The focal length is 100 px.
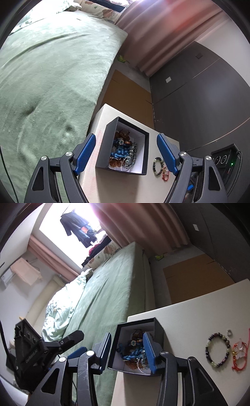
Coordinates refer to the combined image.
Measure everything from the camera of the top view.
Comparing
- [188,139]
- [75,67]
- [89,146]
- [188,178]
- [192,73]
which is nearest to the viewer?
[188,178]

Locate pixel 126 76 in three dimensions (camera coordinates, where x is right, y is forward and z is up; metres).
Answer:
(0.014, 1.288, 0.442)

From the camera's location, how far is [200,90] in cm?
74.2

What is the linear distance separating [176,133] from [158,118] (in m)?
0.329

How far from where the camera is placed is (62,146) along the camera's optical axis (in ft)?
0.506

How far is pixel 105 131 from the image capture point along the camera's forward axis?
23.3 centimetres

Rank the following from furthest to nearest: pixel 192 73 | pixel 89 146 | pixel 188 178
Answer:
pixel 192 73 → pixel 89 146 → pixel 188 178

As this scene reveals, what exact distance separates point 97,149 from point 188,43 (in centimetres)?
174.2

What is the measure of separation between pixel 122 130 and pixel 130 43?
55.20 inches

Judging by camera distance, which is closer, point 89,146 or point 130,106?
point 89,146

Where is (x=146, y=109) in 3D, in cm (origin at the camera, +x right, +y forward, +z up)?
(25.8, 118.9, -0.7)

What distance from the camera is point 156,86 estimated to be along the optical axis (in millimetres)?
1444

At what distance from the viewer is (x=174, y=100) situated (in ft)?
3.321

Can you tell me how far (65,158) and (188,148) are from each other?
86.7 cm

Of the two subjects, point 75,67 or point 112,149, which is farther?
point 75,67

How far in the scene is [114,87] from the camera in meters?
1.026

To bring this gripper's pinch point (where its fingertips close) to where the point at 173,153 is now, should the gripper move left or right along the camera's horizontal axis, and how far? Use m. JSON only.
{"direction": "right", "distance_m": 0.044}

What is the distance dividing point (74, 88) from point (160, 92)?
1.238 meters

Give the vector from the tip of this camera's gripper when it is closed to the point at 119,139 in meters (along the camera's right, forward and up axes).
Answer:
(-0.015, 0.086, -0.039)

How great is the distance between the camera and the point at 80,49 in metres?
0.330

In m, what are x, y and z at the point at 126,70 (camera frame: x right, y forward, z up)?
(0.015, 1.382, 0.581)

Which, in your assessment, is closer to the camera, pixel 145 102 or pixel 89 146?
pixel 89 146

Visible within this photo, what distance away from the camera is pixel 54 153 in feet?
0.446

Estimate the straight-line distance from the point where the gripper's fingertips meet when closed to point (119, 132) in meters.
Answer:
0.107

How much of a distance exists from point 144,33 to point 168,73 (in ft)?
2.329

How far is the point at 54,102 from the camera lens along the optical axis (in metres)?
0.181

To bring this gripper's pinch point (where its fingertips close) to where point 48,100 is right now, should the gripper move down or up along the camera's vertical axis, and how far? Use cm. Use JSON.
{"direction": "up", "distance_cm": 5.3}
